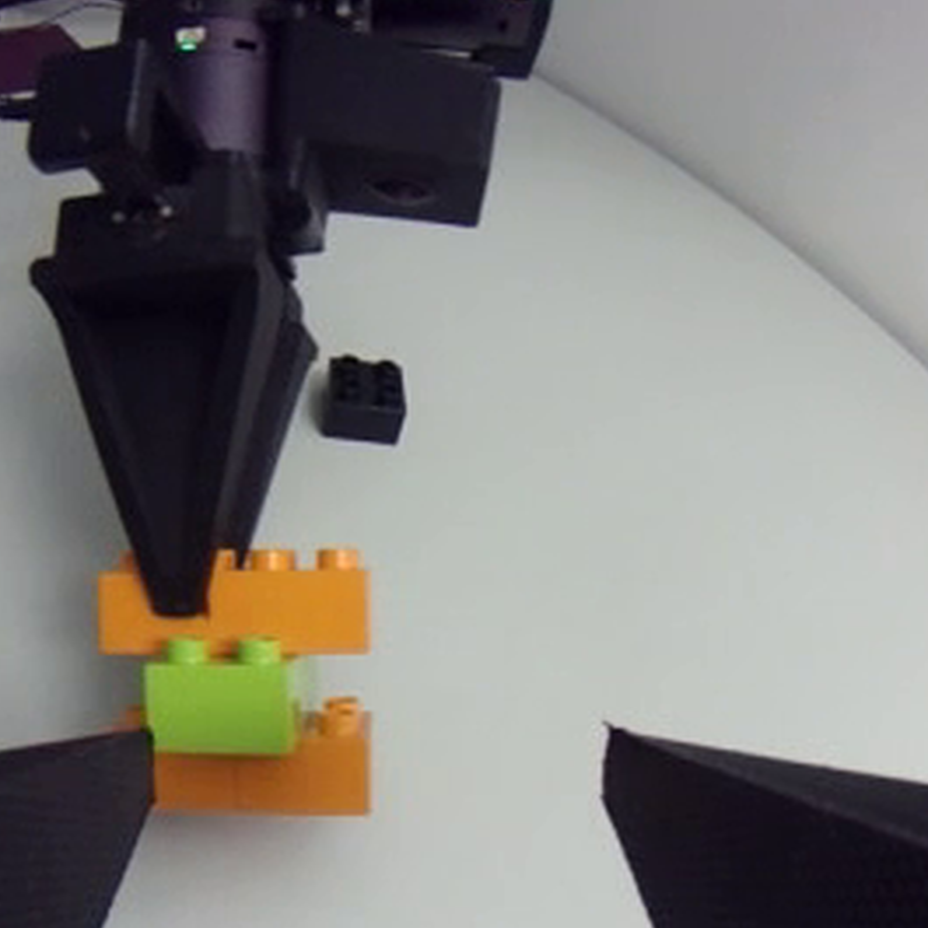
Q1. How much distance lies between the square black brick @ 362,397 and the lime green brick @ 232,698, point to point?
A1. Close to 180 millimetres.

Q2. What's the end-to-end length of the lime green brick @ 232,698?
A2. Around 34 millimetres long.

